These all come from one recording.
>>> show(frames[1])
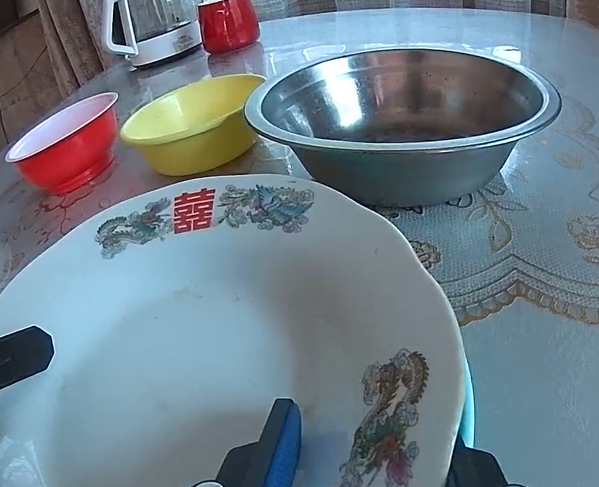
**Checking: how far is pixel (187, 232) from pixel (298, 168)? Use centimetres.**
11.0 cm

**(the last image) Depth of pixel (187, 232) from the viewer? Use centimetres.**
18.8 cm

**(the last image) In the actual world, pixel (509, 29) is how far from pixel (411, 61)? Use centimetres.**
41.8 cm

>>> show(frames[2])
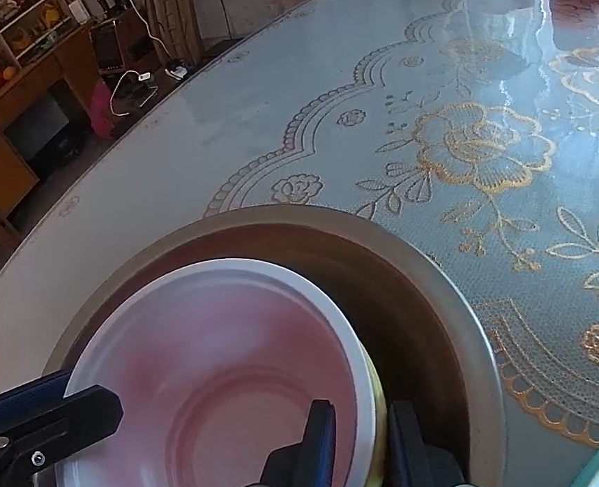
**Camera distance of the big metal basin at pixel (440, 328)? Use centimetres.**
11.6 cm

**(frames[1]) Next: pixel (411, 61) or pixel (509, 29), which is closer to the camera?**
pixel (411, 61)

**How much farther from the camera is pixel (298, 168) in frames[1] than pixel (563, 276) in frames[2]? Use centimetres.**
11.0 cm

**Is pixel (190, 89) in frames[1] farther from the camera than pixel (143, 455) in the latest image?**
yes

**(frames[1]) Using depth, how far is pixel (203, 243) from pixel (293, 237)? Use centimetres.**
4.3 cm

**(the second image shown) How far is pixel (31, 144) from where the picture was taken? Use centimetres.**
245.4 cm

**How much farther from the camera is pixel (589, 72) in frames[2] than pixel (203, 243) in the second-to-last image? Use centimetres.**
8.0 cm

